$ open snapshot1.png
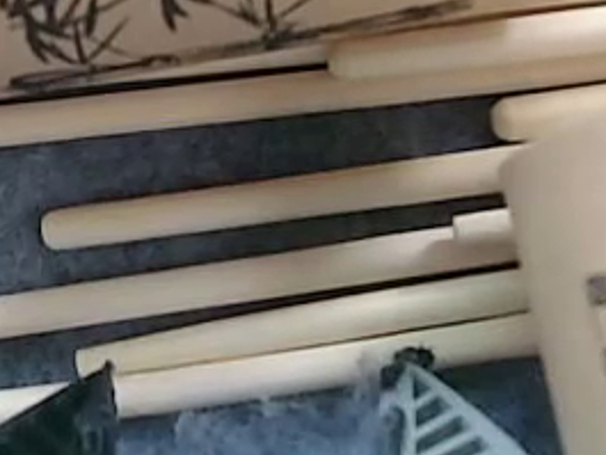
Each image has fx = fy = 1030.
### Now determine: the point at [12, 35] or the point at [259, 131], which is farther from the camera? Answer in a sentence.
From the camera's viewpoint, the farther of the point at [12, 35] and the point at [259, 131] is the point at [259, 131].

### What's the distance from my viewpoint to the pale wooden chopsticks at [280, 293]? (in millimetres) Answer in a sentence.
From where the picture was taken, the pale wooden chopsticks at [280, 293] are about 136 millimeters away.

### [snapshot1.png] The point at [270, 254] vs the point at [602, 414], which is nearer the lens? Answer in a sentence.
When the point at [270, 254] and the point at [602, 414] are compared by distance to the camera, the closer is the point at [602, 414].

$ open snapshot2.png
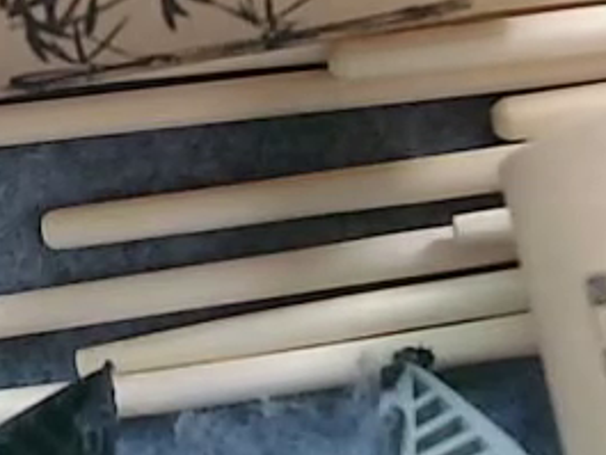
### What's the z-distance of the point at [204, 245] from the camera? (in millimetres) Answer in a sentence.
In this image, the depth of the point at [204, 245] is roughly 141 millimeters.

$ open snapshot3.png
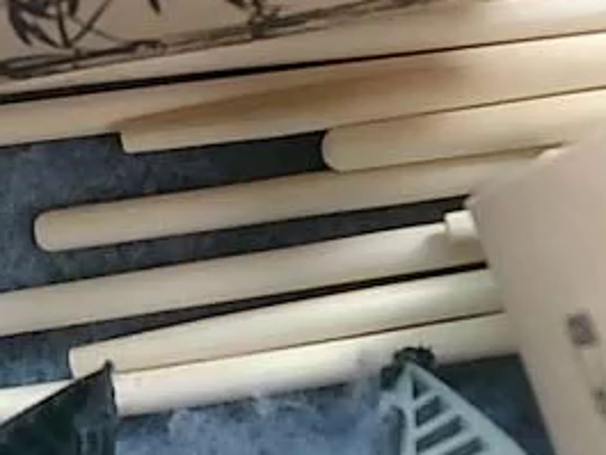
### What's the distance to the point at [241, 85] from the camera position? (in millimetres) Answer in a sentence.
Along the camera's viewing axis, the point at [241, 85] is 135 millimeters out.

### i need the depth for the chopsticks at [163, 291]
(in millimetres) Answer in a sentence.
Relative to the camera, the chopsticks at [163, 291] sit at a depth of 135 millimeters.

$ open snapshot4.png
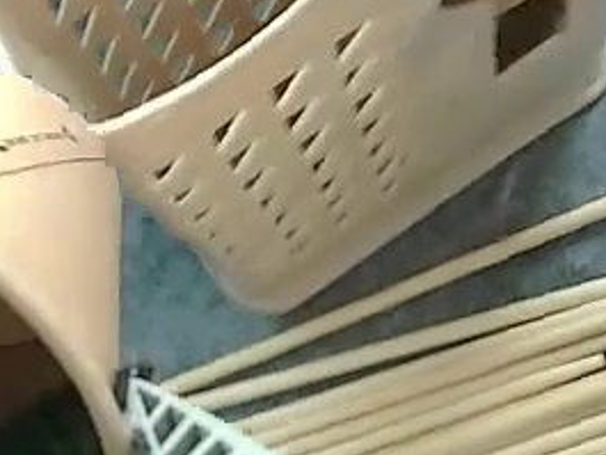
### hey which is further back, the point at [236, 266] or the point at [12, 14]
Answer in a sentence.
Measured from the camera, the farther of the point at [236, 266] and the point at [12, 14] is the point at [236, 266].

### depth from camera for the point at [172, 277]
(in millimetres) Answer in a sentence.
By my estimate, the point at [172, 277] is 353 millimeters from the camera.

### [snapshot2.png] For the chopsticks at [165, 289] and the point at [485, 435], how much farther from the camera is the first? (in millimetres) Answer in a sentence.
The additional distance from the camera to the chopsticks at [165, 289], beyond the point at [485, 435], is 26 millimeters.

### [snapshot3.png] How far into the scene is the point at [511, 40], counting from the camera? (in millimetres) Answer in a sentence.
Looking through the camera, the point at [511, 40] is about 135 millimeters away.

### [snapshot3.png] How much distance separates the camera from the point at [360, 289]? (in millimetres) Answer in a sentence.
Measured from the camera, the point at [360, 289] is 139 millimeters away.

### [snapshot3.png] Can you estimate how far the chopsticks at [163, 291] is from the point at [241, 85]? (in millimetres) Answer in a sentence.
The vector from the point at [241, 85] to the chopsticks at [163, 291] has a length of 29 millimeters.

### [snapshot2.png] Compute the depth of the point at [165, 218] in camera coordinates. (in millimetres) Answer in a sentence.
The depth of the point at [165, 218] is 136 millimeters.

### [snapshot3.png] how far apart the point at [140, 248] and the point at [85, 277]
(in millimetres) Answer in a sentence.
The direct distance between the point at [140, 248] and the point at [85, 277] works out to 9 millimeters.

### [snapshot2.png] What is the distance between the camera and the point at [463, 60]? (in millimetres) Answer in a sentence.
The point at [463, 60] lies at roughly 132 millimeters from the camera.

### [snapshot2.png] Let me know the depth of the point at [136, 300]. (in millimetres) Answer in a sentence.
The photo places the point at [136, 300] at a depth of 135 millimeters.

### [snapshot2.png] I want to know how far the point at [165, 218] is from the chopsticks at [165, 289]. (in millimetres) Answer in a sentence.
The point at [165, 218] and the chopsticks at [165, 289] sit about 9 millimeters from each other.

